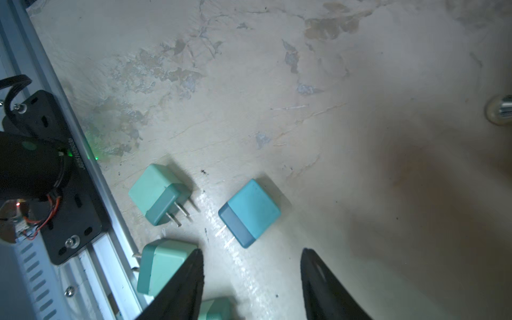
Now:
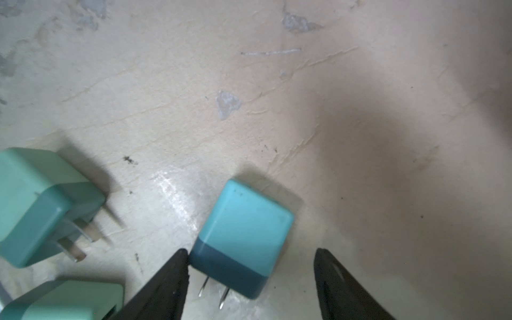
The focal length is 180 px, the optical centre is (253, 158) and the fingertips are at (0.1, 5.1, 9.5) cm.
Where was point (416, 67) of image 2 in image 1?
[391, 114]
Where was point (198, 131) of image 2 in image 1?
[243, 155]
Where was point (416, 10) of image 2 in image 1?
[389, 76]
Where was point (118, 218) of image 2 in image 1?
[196, 206]
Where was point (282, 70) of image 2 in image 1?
[296, 118]
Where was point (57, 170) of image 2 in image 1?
[170, 176]
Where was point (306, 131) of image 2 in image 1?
[311, 157]
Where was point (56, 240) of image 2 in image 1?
[168, 213]
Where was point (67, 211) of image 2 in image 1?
[177, 198]
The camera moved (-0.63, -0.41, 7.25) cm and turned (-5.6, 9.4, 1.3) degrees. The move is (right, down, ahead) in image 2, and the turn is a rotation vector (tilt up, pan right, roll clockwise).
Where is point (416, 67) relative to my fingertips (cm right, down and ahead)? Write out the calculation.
Same point in image 1: (391, 114)
Lens distortion: small
Corrected for the turn = (391, 114) rotated by (5.6, -9.4, -1.3) degrees = (351, 98)
Shift in x = 351 − 416 = -65 px
Pixels from centre = 351 − 253 = 98 px
Depth = (focal length × move right − pixels from centre × move ahead) / shift = (180 × (-0.63) − 98 × 7.25) / (-65) = (-113.4 − 710.5) / (-65) = -823.9 / (-65) = 12.7 cm
Right of the camera ≈ 11.6 cm
Down from the camera ≈ -6.0 cm
Offset = (right, down, depth) − fingertips = (11.6, -6.0, 12.7) − (0.1, 5.1, 9.5) = (11.5, -11.1, 3.2) cm
Between the fingers? no
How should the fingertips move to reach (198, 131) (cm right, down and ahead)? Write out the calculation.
Same point in image 1: (243, 155)
Lens distortion: small, but non-square pixels can throw off triangulation
Depth ≈ 11.9 cm
Right of the camera = (x − centre x) × depth / focal length = (198 − 253) × 11.9 / 180 = -3.6 cm
Down from the camera = (y − centre y) × depth / focal length = (131 − 158) × 11.9 / 180 = -1.8 cm
Offset = (right, down, depth) − fingertips = (-3.6, -1.8, 11.9) − (0.1, 5.1, 9.5) = (-3.7, -6.9, 2.4) cm
Between the fingers? no
